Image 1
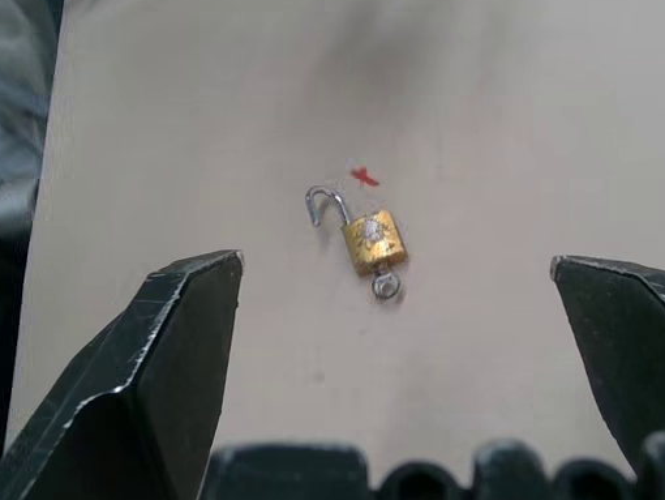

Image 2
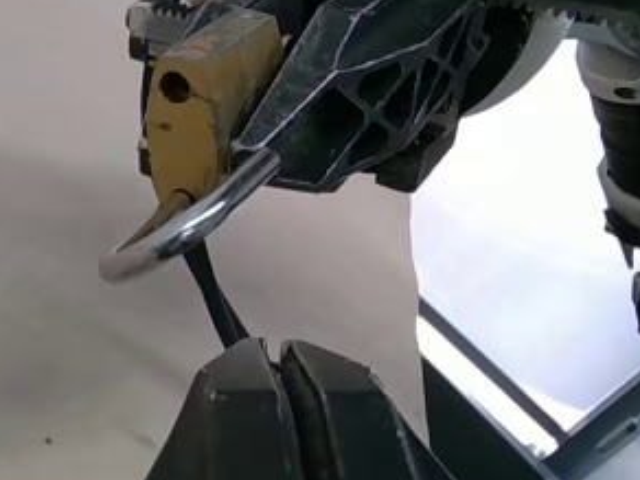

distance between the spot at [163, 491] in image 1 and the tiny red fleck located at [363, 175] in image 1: 195 mm.
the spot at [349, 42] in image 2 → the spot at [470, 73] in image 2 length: 56 mm.
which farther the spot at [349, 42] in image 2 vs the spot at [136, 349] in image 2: The spot at [136, 349] in image 2.
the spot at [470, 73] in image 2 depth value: 190 mm.
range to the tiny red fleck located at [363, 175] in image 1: 246 mm.
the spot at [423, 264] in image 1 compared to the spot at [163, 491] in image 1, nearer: The spot at [163, 491] in image 1.
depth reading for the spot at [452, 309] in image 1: 208 mm.
